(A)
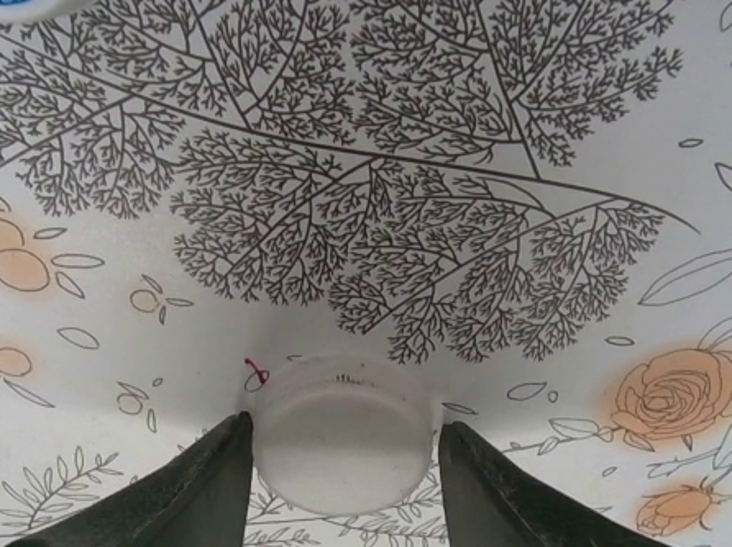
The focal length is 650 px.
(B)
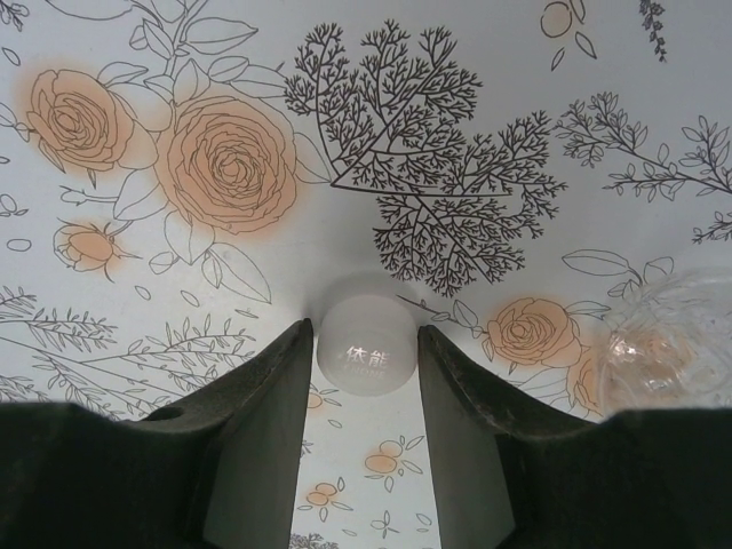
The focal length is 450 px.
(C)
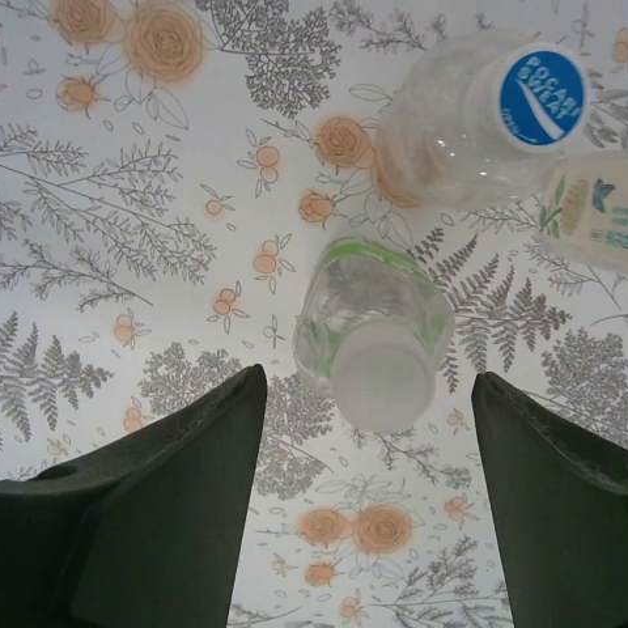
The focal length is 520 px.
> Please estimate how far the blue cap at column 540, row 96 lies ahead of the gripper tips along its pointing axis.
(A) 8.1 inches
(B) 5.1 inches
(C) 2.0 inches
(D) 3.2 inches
C
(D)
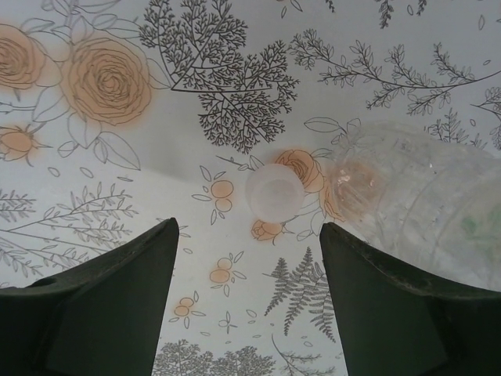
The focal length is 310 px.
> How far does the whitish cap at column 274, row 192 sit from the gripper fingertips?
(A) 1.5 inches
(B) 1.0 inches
A
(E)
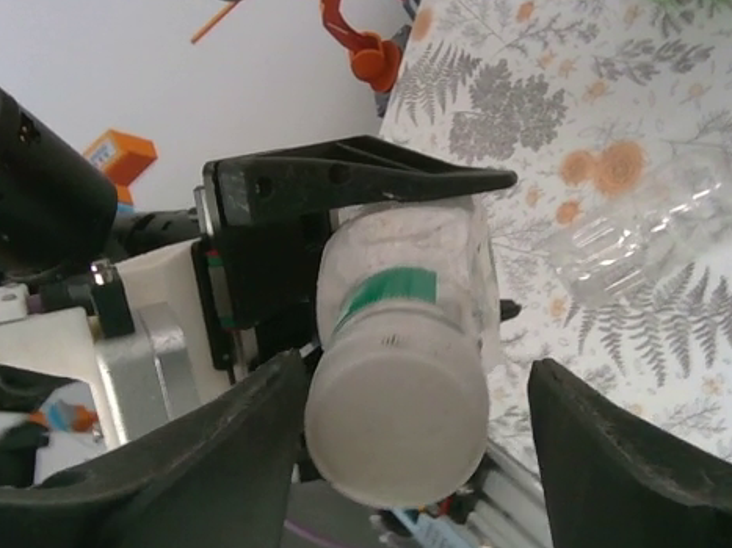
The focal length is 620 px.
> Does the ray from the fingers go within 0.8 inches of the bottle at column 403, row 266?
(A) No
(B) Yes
B
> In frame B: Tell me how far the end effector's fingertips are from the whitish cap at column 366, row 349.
0.5 inches
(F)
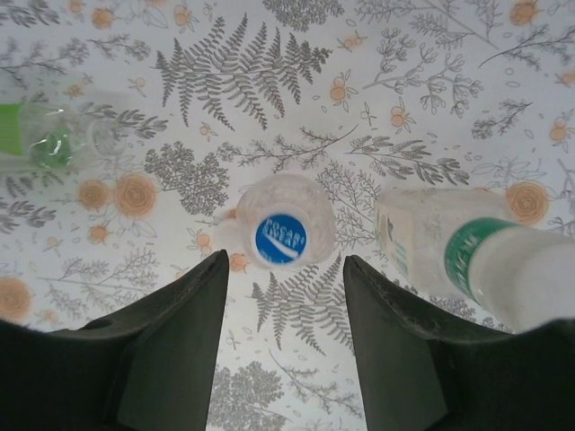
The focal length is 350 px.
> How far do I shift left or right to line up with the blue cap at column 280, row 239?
Left 0.1 inches
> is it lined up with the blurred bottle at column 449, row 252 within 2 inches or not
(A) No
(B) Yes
A
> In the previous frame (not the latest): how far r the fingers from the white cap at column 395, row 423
0.9 inches
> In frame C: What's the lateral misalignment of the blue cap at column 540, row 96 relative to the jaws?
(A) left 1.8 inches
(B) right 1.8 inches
B
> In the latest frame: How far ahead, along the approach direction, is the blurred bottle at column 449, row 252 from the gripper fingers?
0.6 inches
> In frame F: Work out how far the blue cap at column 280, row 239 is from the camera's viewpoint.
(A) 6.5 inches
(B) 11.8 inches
A
